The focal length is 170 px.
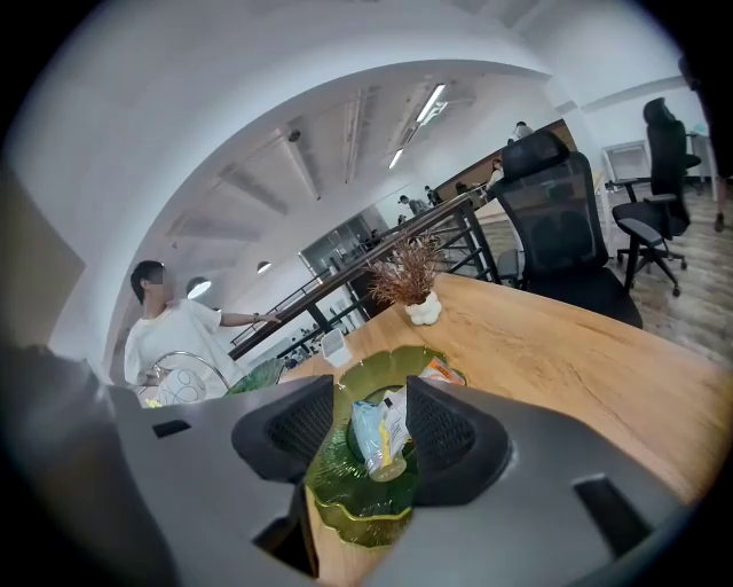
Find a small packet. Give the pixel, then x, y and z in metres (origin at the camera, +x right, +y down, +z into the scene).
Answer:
(383, 445), at (0.012, 0.121, 0.111)

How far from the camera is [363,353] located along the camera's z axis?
59.8cm

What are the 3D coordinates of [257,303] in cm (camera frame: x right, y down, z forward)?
(-381.9, 35.1, 534.6)

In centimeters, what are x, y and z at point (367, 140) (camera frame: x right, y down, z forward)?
(-3.9, -395.4, 364.2)

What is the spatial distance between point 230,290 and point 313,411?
6744 millimetres

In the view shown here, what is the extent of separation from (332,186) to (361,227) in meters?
1.637

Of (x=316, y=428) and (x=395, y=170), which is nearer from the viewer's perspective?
(x=316, y=428)

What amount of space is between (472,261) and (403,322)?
1.100 meters

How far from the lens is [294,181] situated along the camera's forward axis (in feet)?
12.698

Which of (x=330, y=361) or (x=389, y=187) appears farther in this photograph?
(x=389, y=187)

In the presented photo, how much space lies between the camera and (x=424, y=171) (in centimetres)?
502.1

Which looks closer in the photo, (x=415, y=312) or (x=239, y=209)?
(x=415, y=312)

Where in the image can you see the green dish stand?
(344, 507)

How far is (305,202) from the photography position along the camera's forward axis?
4896 mm

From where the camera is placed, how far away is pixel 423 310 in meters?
0.506

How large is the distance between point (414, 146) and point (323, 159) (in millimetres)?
3029

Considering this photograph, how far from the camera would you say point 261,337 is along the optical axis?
1.049 m

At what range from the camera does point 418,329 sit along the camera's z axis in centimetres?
53.7

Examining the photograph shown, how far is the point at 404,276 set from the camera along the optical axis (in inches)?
18.38
